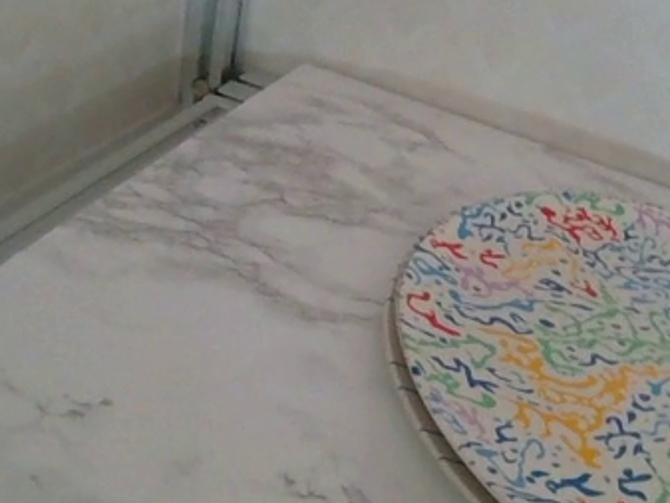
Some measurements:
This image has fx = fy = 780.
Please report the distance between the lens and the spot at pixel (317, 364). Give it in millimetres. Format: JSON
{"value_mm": 290}
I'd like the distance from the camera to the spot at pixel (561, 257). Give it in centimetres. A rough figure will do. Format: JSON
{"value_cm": 35}
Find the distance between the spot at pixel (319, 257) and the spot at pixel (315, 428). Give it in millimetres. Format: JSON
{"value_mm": 102}
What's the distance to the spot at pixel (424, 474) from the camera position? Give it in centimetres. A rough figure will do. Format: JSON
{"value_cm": 26}
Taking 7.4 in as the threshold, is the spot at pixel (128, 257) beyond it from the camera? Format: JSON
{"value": true}
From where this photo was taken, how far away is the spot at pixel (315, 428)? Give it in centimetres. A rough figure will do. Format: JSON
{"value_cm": 26}
